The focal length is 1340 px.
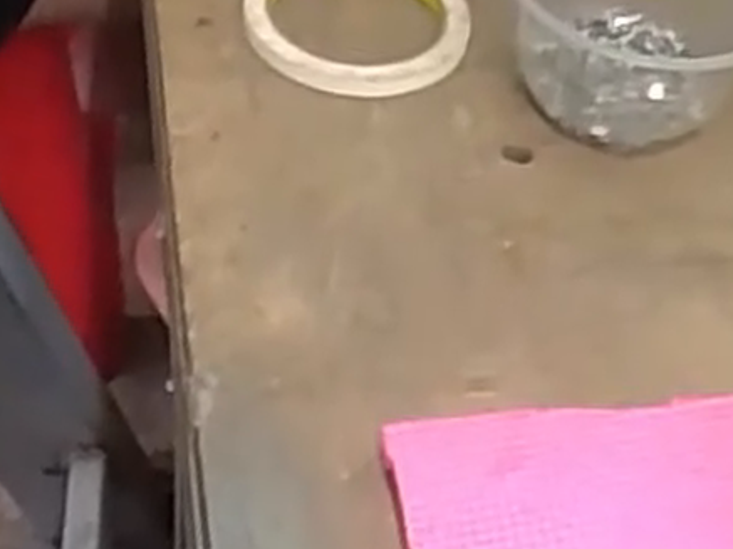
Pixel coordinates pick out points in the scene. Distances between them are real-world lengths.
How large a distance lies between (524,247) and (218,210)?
115 millimetres

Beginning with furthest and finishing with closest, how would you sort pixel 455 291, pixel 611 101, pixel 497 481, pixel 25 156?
pixel 25 156 → pixel 611 101 → pixel 455 291 → pixel 497 481

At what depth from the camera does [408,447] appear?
0.426m

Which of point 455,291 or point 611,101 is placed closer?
point 455,291

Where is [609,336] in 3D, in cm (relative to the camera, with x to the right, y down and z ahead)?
(8.6, 2.2, 47.4)

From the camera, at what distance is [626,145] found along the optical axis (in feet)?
1.776

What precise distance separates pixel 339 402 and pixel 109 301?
3.183 ft

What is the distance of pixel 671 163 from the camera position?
544mm

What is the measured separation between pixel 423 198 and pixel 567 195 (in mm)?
58

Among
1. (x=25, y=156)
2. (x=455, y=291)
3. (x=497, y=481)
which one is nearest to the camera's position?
(x=497, y=481)

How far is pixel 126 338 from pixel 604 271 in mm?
983

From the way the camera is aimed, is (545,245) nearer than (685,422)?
No

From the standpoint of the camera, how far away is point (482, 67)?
57.0cm

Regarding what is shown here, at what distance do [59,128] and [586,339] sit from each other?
0.881m

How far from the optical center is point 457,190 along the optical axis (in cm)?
52.3

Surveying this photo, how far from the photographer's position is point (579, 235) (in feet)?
1.674

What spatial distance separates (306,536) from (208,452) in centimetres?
4.4

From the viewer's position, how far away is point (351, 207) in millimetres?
506

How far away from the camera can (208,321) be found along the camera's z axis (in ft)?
1.537

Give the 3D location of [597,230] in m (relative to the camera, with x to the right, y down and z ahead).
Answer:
(0.089, -0.017, 0.515)

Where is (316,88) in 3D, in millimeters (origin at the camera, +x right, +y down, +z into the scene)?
(-21, -77, 554)

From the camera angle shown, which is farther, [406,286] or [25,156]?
[25,156]

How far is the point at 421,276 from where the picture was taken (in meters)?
0.491
